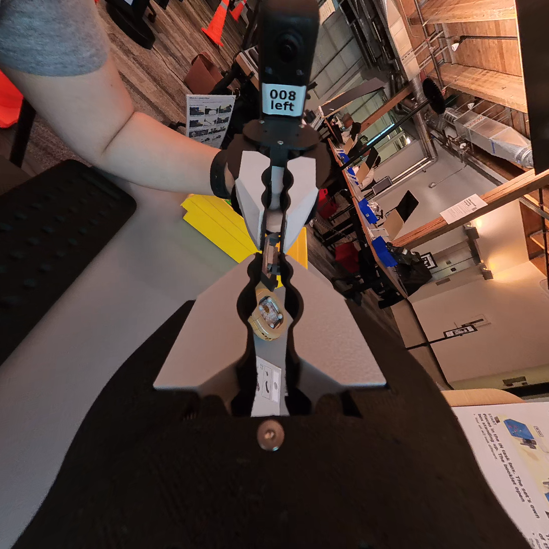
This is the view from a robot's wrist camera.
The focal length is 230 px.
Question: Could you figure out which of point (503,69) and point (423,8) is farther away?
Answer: point (423,8)

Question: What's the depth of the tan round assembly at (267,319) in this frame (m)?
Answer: 0.44 meters

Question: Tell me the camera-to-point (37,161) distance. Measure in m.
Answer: 1.00 meters

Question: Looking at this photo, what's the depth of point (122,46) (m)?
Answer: 1.84 meters

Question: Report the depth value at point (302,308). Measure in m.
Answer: 0.09 meters

